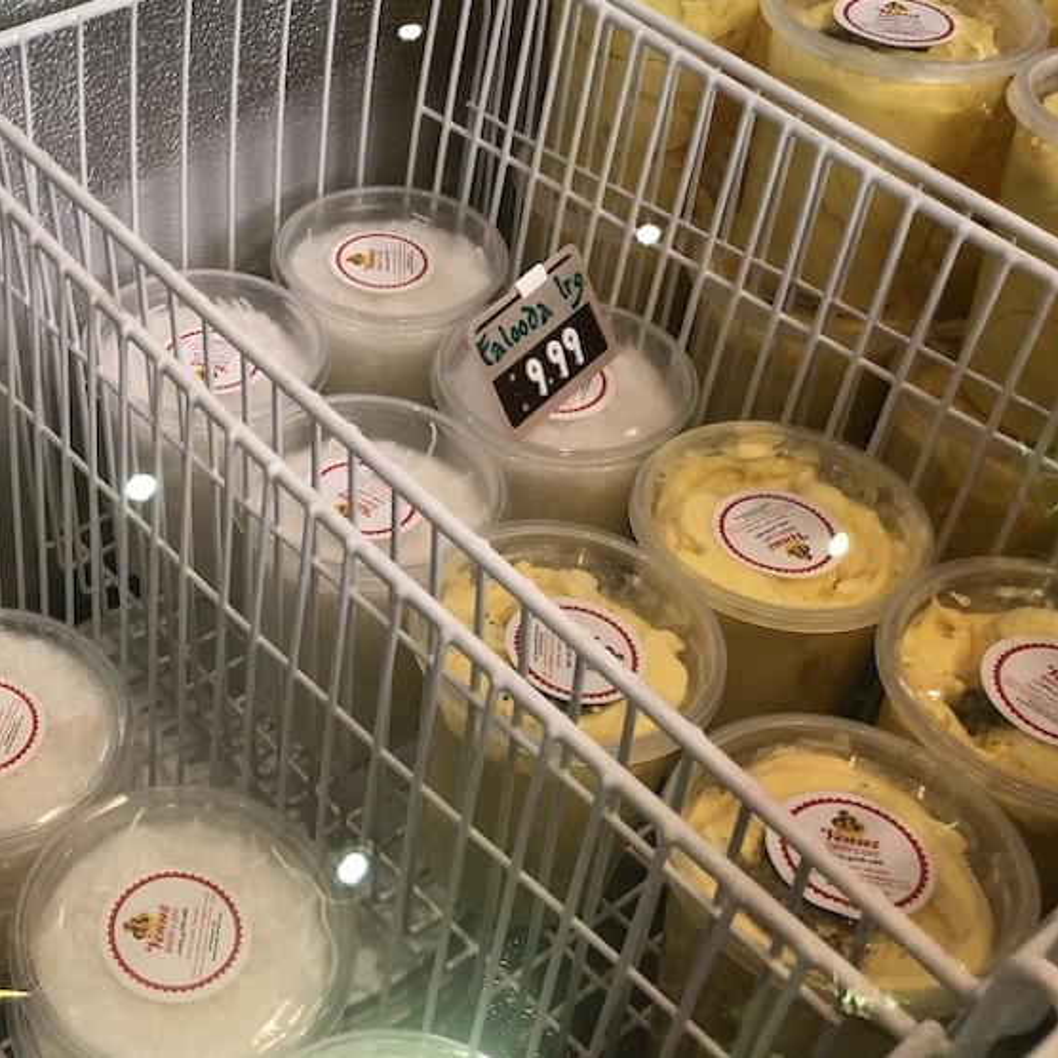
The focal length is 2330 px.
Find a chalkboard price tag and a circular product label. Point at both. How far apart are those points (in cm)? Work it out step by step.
Chalkboard price tag: at (541, 341), depth ≈ 90.0 cm
Circular product label: at (857, 849), depth ≈ 77.4 cm
Offset in the image plane ≈ 20.0 cm
Depth offset = 90.0 - 77.4 = 12.6 cm
Distance = sqrt(offset in the image plane^2 + depth offset^2) = sqrt(20.0^2 + 12.6^2) = 23.6 cm
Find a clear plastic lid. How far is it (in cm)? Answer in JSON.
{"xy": [874, 834], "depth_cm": 77.8}
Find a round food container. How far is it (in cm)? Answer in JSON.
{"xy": [606, 716], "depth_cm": 80.9}
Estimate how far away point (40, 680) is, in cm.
88.7
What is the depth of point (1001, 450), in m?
0.886
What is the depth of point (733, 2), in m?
0.967
